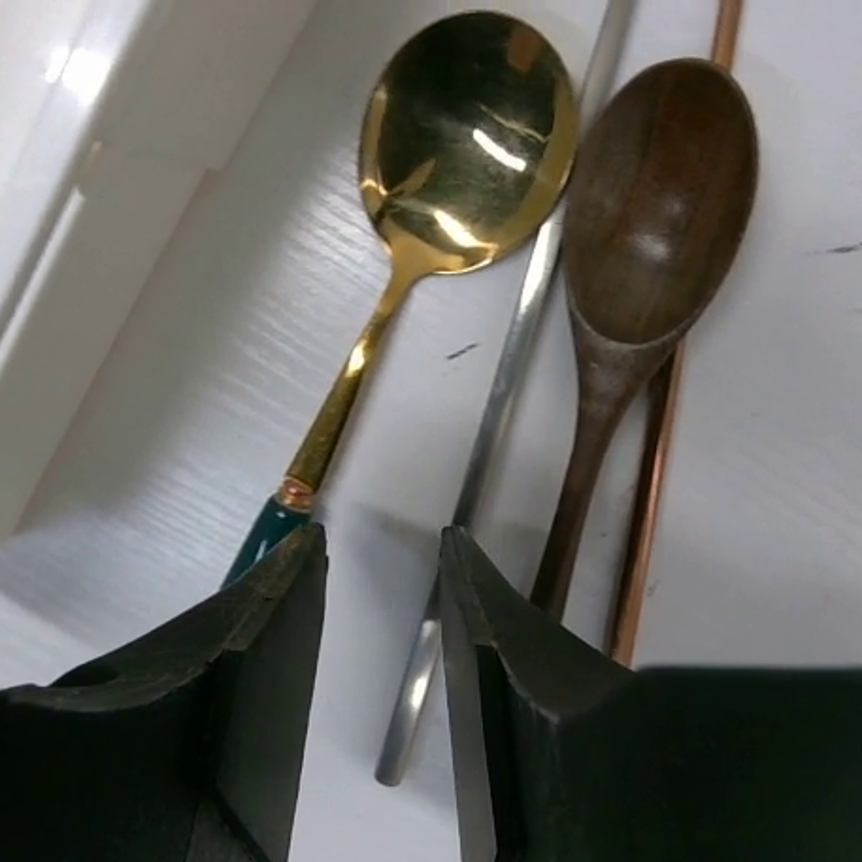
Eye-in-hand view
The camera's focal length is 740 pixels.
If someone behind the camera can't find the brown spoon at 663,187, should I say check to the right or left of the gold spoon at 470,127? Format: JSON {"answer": "right"}
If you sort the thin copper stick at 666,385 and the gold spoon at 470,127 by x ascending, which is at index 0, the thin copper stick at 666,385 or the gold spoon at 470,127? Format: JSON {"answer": "the gold spoon"}
